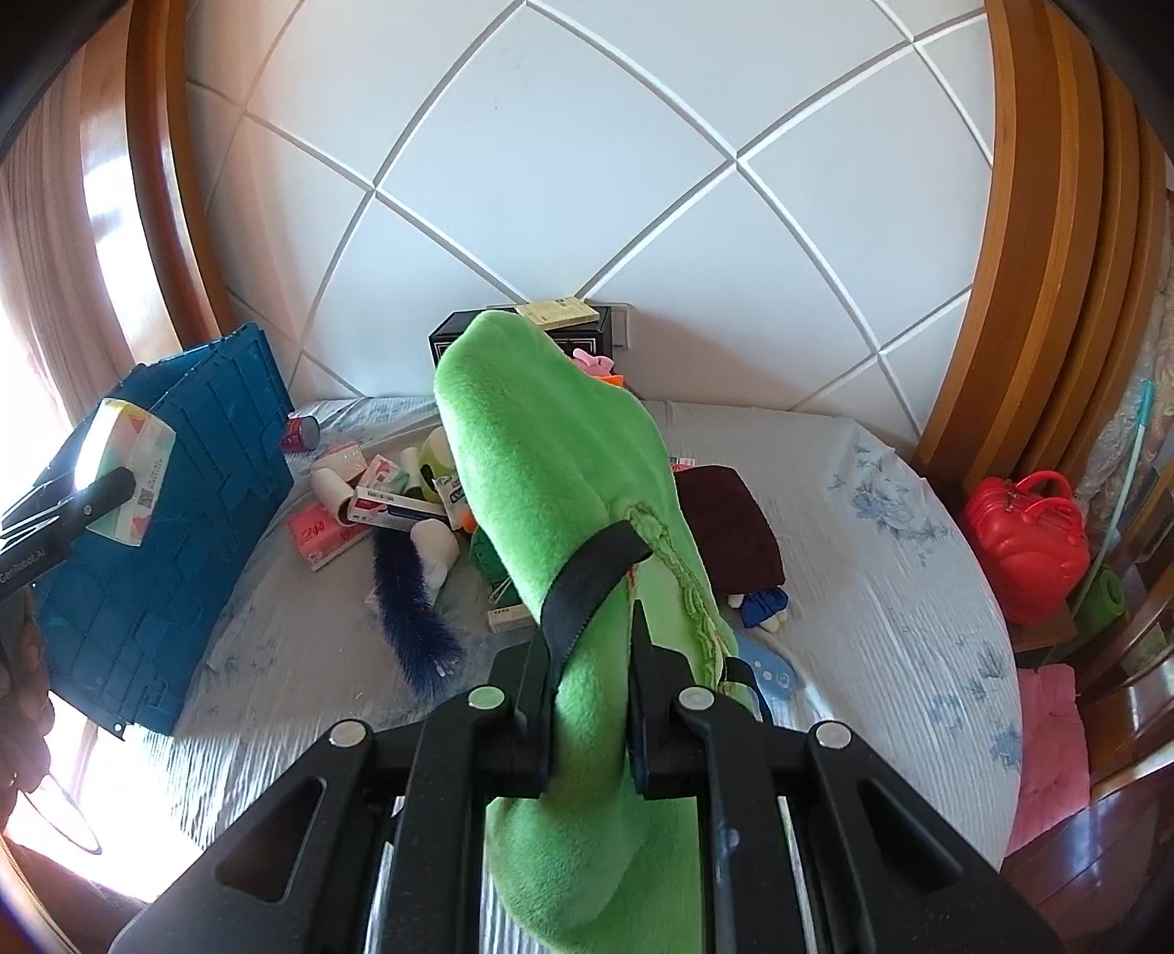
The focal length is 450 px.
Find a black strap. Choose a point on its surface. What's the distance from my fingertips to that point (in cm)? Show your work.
Where the fingertips would meet: pixel (590, 621), depth ≈ 12.9 cm
Black strap: pixel (593, 571), depth ≈ 9.8 cm
Ahead = object depth − fingertip depth = 9.8 − 12.9 = -3.1 cm
Right of the fingertips ≈ 0.0 cm
Down from the fingertips ≈ -2.0 cm
Straight-line distance = √(ahead² + right² + down²) = √((-3.1)² + 0.0² + (-2.0)²) = 3.7 cm
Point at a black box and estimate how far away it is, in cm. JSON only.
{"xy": [593, 336], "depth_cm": 63.6}
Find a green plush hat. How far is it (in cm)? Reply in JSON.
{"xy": [556, 455], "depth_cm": 11.4}
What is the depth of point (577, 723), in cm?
7.8
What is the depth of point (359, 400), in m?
0.902
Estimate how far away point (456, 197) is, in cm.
61.2
